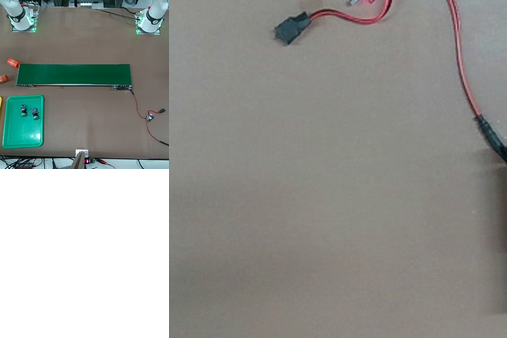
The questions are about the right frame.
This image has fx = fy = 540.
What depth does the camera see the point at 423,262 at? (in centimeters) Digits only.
59.7
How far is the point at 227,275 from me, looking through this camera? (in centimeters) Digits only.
60.7
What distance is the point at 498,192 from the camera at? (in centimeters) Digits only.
58.2
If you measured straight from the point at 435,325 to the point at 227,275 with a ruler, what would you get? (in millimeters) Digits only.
243
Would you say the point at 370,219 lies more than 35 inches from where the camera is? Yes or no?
No
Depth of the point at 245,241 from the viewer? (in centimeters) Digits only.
60.0
